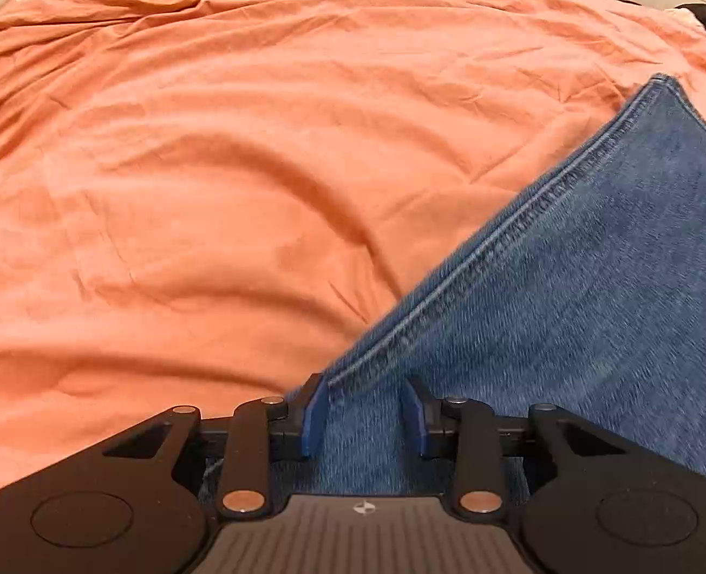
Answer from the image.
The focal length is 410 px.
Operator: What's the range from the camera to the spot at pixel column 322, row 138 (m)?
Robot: 0.223 metres
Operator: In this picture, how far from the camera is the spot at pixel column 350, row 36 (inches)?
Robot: 13.1 inches
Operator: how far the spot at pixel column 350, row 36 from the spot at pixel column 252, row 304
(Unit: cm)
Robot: 29.9 centimetres
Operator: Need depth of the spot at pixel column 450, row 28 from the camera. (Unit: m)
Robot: 0.324 metres
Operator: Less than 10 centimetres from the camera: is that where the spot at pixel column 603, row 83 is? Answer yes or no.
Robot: no
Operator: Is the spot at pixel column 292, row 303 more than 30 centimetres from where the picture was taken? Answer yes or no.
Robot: no
